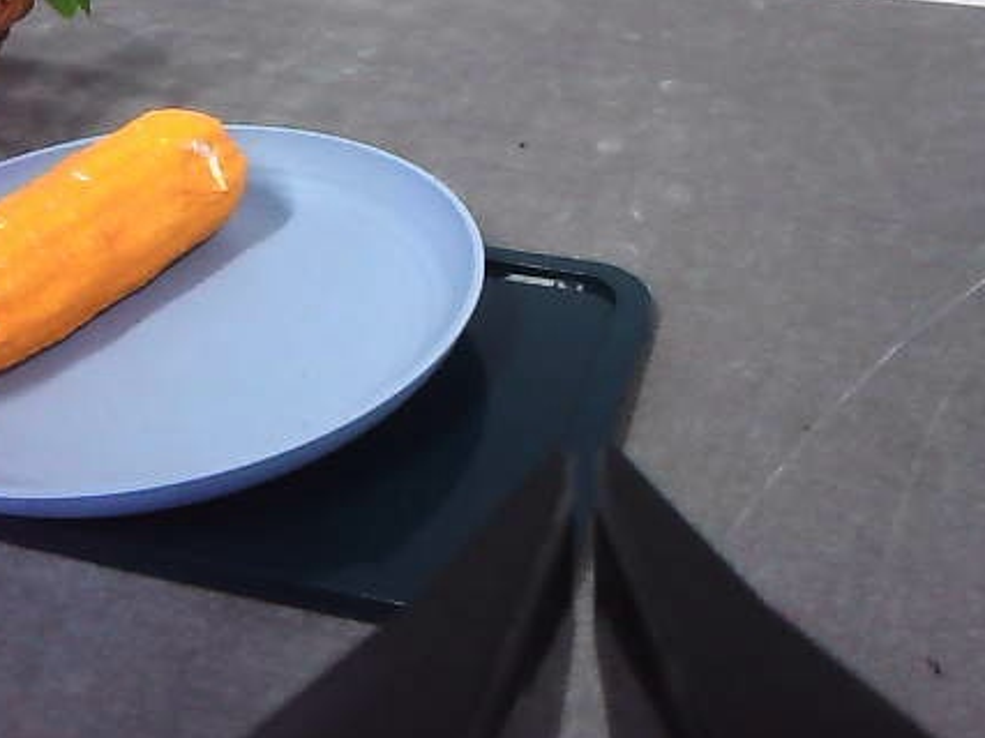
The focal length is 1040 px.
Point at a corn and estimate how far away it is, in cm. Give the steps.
Location: (61, 247)
Edges: (10, 193), (91, 318)
Span in the image = √((91 − 10)² + (318 − 193)²) = 149 px
Actual span ≈ 4.6 cm
Distance = focal length × actual span ÷ span in the image = 1040 × 4.6 ÷ 149 = 32.1 cm
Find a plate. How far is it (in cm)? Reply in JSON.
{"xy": [319, 335], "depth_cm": 34.2}
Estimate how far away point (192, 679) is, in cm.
24.1
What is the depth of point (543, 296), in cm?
37.6
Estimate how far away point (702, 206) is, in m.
0.446
